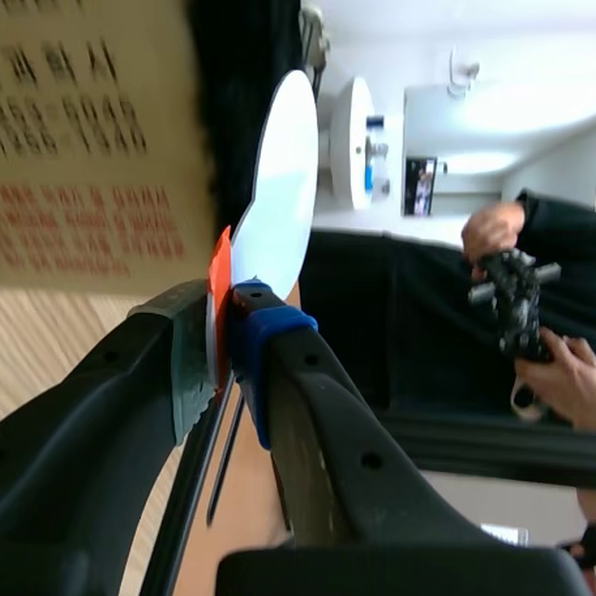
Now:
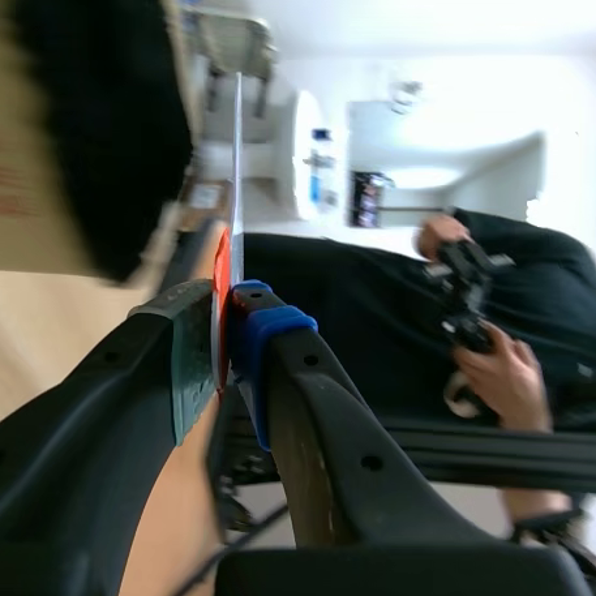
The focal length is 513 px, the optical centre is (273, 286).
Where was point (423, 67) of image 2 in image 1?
[480, 48]
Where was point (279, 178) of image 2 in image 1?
[334, 169]
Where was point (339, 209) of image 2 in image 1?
[395, 198]
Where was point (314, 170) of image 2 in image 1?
[369, 159]
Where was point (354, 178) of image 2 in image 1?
[407, 164]
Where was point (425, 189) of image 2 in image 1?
[483, 174]
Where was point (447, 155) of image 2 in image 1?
[507, 138]
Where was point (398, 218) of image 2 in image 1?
[454, 205]
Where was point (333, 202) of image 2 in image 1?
[385, 191]
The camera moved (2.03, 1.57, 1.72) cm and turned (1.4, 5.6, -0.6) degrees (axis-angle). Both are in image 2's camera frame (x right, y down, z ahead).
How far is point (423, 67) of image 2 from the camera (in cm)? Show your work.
Match in image 1: (480, 48)
Lens distortion: small
Corrected for the turn = (480, 48) rotated by (-1.4, -5.6, 0.6) degrees = (424, 73)
Disparity in y = 73 − 67 = 6 px, too small to triangulate
Depth by eye ≈ 223.6 cm
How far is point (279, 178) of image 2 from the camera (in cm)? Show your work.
Match in image 1: (334, 169)
Lens distortion: small
Corrected for the turn = (334, 169) rotated by (-1.4, -5.6, 0.6) degrees = (285, 183)
Disparity in x = 285 − 279 = 6 px, too small to triangulate
Depth by eye ≈ 209.6 cm
